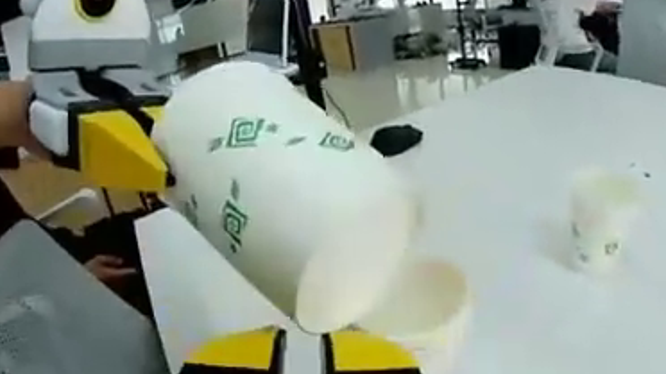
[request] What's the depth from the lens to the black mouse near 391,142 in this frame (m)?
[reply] 0.618 metres
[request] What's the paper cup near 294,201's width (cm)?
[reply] 5.3 centimetres
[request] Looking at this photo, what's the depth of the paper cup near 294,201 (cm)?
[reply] 9.4 centimetres
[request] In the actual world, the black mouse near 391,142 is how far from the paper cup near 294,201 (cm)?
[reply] 54.7 centimetres
